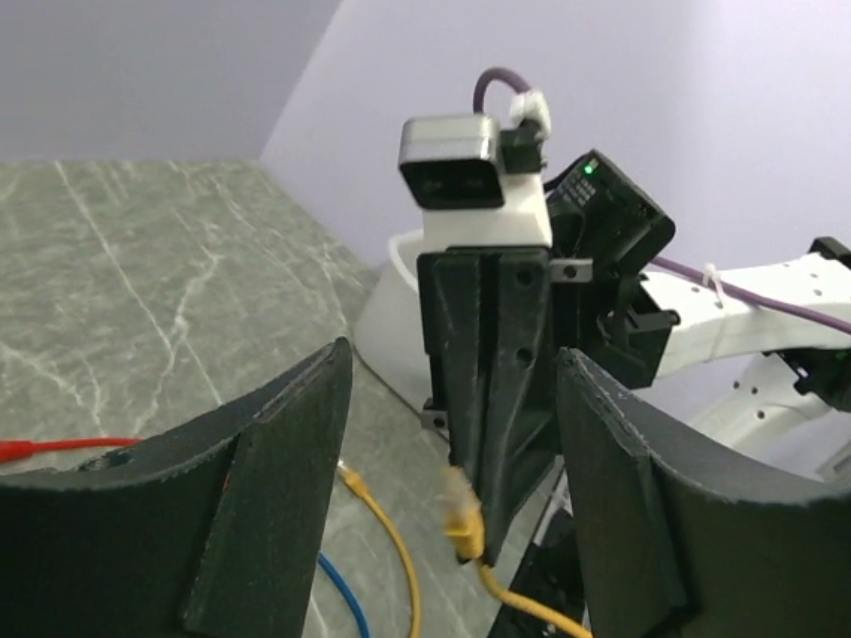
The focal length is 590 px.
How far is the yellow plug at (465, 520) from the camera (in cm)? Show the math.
Physical size ~ 2.9 cm
Edge pixels: (465, 475), (465, 559)
Size in pixels = 559 - 475 = 84 px
Depth = focal length * physical size / size in pixels = 590 * 2.9 / 84 = 20.4 cm
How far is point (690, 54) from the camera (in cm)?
74.6
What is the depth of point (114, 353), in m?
0.53
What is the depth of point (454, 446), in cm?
23.4
